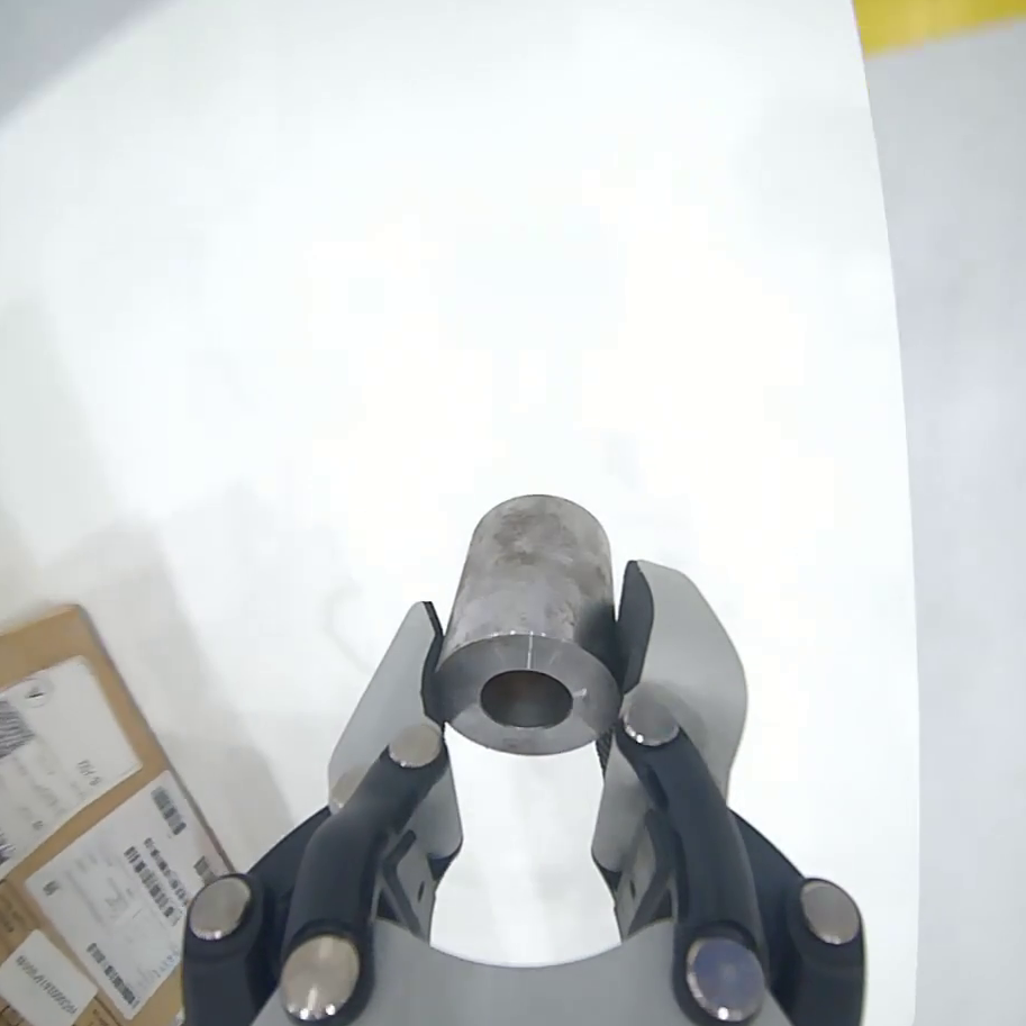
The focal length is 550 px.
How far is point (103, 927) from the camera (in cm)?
26.4
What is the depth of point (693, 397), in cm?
20.4
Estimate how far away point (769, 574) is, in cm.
22.1
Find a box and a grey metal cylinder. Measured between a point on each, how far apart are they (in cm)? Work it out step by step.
Box: at (27, 849), depth ≈ 24.2 cm
Grey metal cylinder: at (521, 680), depth ≈ 11.0 cm
Offset across the image ≈ 26.0 cm
Depth offset = 24.2 − 11.0 = 13.2 cm
Total distance = √(offset across the image² + depth offset²) = √(26.0² + 13.2²) = 29.2 cm
